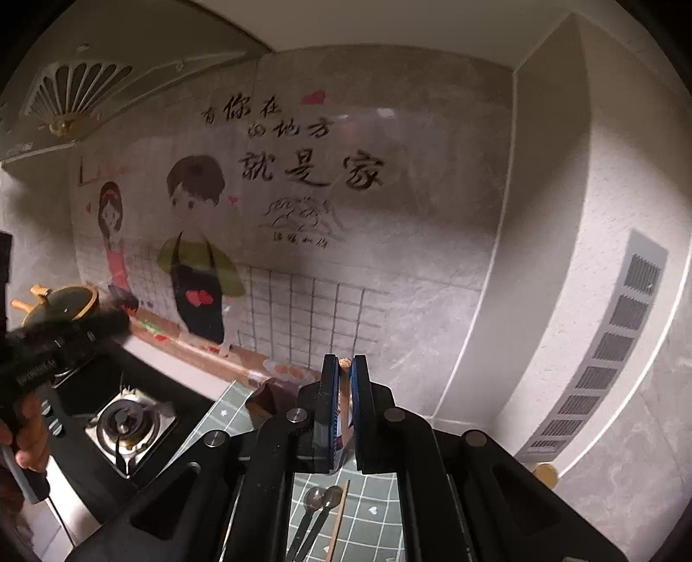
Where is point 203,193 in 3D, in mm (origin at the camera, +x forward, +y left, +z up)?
(416, 260, 185)

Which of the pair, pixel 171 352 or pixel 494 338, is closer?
pixel 494 338

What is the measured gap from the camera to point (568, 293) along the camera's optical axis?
0.154m

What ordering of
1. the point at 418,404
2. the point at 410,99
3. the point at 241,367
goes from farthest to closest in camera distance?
the point at 241,367 > the point at 418,404 > the point at 410,99

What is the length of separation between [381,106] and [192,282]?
492mm

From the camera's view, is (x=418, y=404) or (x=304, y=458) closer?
(x=304, y=458)

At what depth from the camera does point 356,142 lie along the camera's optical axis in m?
0.326

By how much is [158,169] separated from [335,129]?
0.399 m

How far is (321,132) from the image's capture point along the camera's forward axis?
330 millimetres

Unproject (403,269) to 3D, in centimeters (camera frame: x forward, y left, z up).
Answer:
(38.4, -8.7, 3.6)

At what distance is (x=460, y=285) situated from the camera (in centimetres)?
37.0

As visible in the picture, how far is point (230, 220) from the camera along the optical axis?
42.3 cm

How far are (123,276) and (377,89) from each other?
0.800 metres

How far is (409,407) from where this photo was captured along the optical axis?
48.9cm

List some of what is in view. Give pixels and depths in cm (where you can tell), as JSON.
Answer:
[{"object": "lidded pot", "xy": [61, 302]}, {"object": "grey-green gridded mat", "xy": [368, 515], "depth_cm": 33.3}, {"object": "gas stove burner", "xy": [126, 424]}, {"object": "wooden chopstick", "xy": [345, 391]}, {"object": "cartoon sticker", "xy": [199, 259], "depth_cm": 47.7}]

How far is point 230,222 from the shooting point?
0.426 meters

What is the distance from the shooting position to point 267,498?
46mm

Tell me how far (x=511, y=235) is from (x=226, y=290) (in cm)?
49.1
